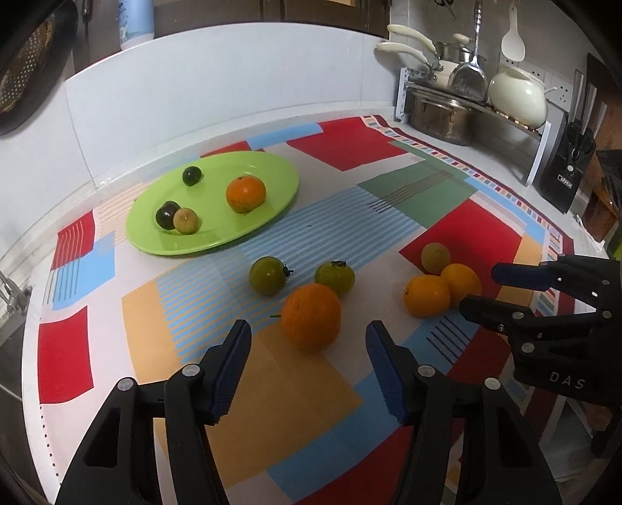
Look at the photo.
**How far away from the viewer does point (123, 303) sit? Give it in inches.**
7 inches

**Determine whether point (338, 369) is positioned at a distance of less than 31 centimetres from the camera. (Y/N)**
Y

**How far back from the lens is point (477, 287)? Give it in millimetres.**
146 millimetres

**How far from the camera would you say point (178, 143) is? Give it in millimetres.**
315 millimetres

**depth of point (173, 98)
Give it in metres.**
0.26 metres

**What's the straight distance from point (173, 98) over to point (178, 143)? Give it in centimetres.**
8 centimetres

